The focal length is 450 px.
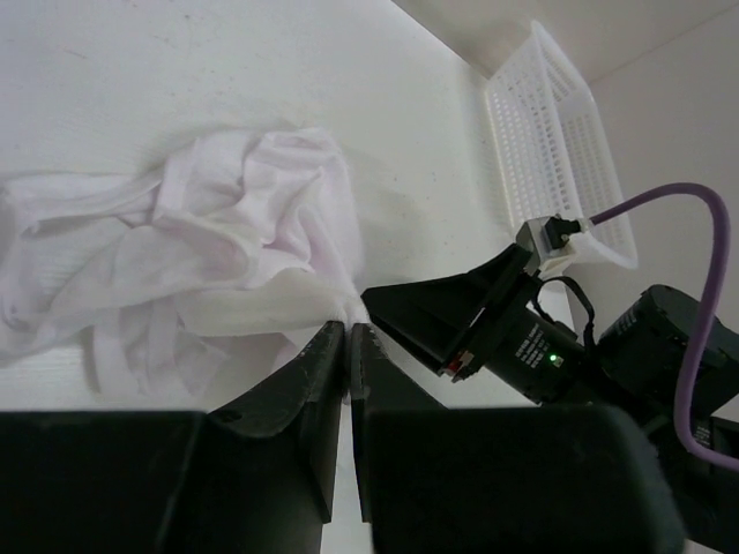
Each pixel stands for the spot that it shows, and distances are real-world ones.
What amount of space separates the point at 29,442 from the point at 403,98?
0.550m

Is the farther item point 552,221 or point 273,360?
point 552,221

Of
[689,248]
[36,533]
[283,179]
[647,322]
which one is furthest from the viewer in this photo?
[689,248]

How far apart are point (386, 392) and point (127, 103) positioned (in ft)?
0.944

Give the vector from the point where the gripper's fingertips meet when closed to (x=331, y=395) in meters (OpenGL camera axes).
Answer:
(-0.002, -0.010, 0.042)

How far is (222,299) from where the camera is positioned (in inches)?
9.05

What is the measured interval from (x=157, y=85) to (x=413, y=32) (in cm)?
40.5

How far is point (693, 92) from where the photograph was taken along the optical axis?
2.263ft

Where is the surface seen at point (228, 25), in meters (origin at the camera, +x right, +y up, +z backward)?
(-0.108, 0.209, -0.363)

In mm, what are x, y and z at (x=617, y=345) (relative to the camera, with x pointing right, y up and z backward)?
(162, -39, -281)

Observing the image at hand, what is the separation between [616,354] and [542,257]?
85 mm

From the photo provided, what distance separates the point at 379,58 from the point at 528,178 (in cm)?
25.8

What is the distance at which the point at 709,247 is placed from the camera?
656 millimetres

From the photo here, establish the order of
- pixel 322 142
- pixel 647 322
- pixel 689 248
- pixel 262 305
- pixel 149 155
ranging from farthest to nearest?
pixel 689 248 > pixel 322 142 > pixel 149 155 > pixel 647 322 > pixel 262 305

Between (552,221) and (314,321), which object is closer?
(314,321)

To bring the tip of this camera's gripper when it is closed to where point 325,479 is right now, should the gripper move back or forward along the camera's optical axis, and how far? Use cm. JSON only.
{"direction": "back", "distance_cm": 5.6}

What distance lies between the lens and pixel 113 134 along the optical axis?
274 mm

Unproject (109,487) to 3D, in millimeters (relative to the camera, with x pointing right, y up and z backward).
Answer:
(-17, -14, -30)

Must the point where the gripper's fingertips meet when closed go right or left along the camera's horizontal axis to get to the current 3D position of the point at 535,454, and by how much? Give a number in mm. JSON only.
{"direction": "right", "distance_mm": 17}

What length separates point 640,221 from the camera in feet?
2.392

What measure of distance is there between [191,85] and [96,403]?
8.87 inches

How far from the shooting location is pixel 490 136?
67.6cm

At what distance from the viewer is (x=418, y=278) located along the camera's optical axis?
1.495ft

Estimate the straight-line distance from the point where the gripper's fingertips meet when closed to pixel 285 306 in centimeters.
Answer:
8.0

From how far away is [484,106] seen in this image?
2.266 ft

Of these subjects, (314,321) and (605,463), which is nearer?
(605,463)

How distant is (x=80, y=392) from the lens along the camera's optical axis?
0.749 ft
